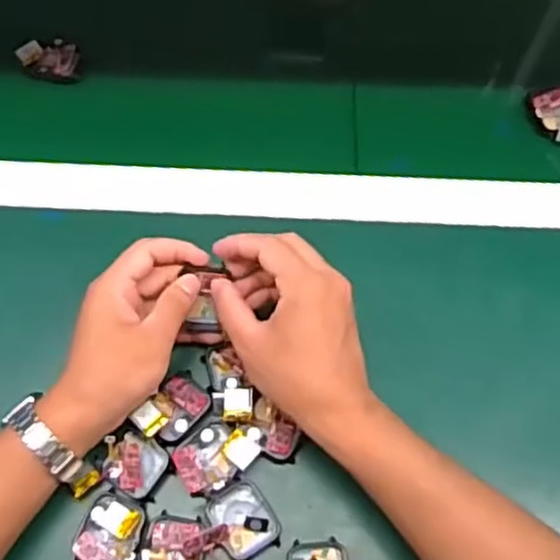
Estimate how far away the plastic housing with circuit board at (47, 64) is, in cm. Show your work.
Opposite edges: (14, 55), (81, 55)
True size ≈ 5.8 cm
Size in pixels = 81 - 14 = 67 px
Focal length ≈ 710 px
Distance from the camera = focal length · true size / size in pixels = 710 · 5.8 / 67 = 61.5 cm
